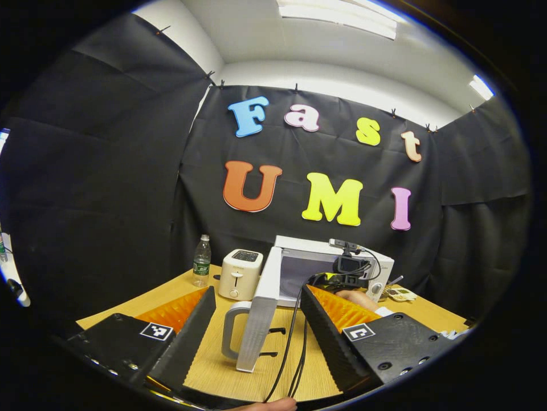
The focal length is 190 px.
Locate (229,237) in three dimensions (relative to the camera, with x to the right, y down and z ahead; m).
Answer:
(-0.218, 0.184, 0.883)

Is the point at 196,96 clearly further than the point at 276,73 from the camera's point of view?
No

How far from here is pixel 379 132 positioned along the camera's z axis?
0.996m

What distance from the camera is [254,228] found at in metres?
0.900

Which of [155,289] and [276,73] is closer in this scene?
[155,289]

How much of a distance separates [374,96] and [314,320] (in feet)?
5.514

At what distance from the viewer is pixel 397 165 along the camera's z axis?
0.938 metres

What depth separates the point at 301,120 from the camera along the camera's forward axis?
101.1 cm

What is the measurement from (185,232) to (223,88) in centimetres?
112.3

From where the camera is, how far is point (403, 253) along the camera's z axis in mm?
868

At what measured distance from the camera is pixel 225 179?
931 mm

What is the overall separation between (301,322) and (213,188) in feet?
2.590

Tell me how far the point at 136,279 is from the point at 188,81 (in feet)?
4.157

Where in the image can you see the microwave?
[324, 266]

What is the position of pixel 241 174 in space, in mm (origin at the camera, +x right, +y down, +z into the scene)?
(-169, -184, 939)

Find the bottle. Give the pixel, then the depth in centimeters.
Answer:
[201, 261], 53.8 centimeters

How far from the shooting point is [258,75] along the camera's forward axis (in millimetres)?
1056

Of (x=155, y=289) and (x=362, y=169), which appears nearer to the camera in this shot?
(x=155, y=289)

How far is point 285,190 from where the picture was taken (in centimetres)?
94.6
